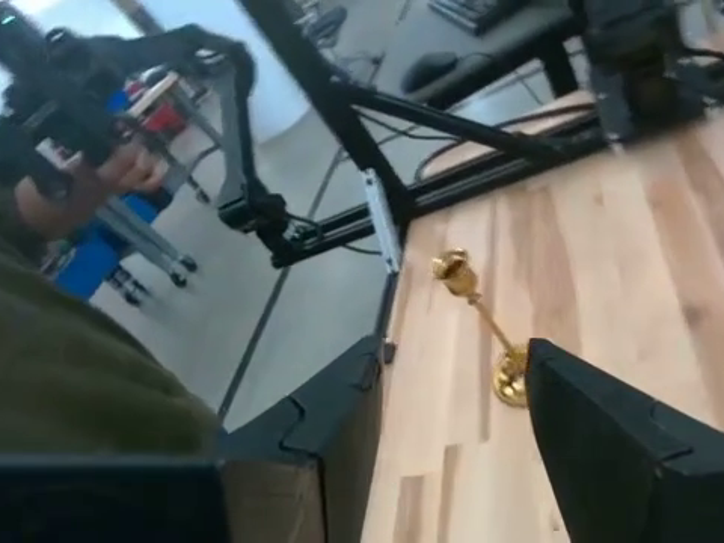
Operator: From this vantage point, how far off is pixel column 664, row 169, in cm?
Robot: Estimated at 51.6 cm.
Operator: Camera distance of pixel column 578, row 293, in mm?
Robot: Depth: 473 mm.
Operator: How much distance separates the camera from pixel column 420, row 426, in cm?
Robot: About 47.9 cm from the camera.
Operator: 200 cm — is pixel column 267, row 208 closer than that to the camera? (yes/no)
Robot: Yes.
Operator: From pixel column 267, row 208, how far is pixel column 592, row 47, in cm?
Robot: It comes to 51.9 cm.
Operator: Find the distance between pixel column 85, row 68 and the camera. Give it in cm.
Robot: 53.6 cm from the camera.
